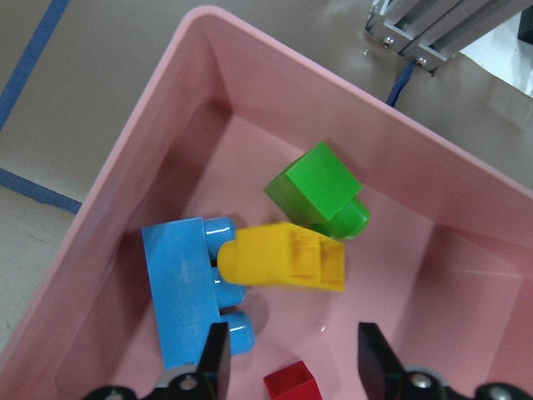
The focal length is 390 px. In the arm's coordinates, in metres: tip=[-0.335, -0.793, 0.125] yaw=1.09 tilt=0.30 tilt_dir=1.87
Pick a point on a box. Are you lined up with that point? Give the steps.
Box: at (109, 208)
Going straight down, the gripper lands at: (251, 298)
Offset right in the picture: about -0.084 m
Offset up in the picture: about 0.059 m
Picture right, in the arm's axes = (cos(yaw), sin(yaw)) = (cos(1.09), sin(1.09)) = (0.462, 0.887)
Picture up, in the arm's axes = (-sin(yaw), cos(yaw)) = (-0.887, 0.462)
Move = offset right * picture right + offset up * picture up = -0.084 * (0.462, 0.887) + 0.059 * (-0.887, 0.462) = (-0.091, -0.047) m
Target = tip + move = (-0.335, -0.793) + (-0.091, -0.047) = (-0.426, -0.840) m
Distance to move = sqrt((-0.091)^2 + (-0.047)^2) = 0.102 m
Lined up (within 0.02 m)? 0.102 >= 0.02, so no
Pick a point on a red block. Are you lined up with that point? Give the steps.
Red block: at (291, 384)
Going straight down, the gripper lands at: (251, 298)
Offset right in the picture: about 0.022 m
Offset up in the picture: about -0.054 m
Picture right, in the arm's axes = (cos(yaw), sin(yaw)) = (cos(1.09), sin(1.09)) = (0.462, 0.887)
Picture up, in the arm's axes = (-sin(yaw), cos(yaw)) = (-0.887, 0.462)
Move = offset right * picture right + offset up * picture up = 0.022 * (0.462, 0.887) + (-0.054) * (-0.887, 0.462) = (0.058, -0.005) m
Target = tip + move = (-0.335, -0.793) + (0.058, -0.005) = (-0.277, -0.798) m
Distance to move = sqrt(0.058^2 + (-0.005)^2) = 0.058 m
Lined up (within 0.02 m)? 0.058 >= 0.02, so no
